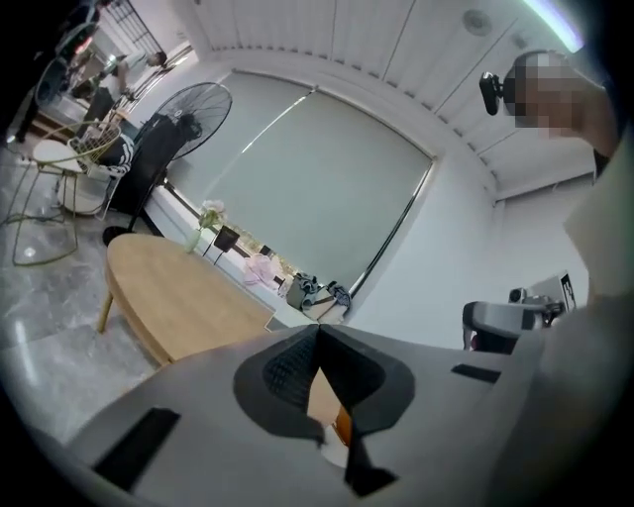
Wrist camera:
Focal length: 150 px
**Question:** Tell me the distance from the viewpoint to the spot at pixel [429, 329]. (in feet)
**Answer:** 3.8 ft.

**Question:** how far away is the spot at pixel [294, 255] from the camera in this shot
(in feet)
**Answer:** The camera is 4.4 ft from the spot at pixel [294, 255].

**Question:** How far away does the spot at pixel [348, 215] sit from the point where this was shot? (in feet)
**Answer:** Estimated at 4.4 ft.

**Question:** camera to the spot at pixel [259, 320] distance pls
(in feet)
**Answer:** Somewhere near 1.8 ft.

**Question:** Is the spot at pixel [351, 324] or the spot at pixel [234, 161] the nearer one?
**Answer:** That's the spot at pixel [351, 324].

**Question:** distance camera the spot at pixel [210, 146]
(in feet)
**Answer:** Roughly 4.2 ft from the viewpoint.

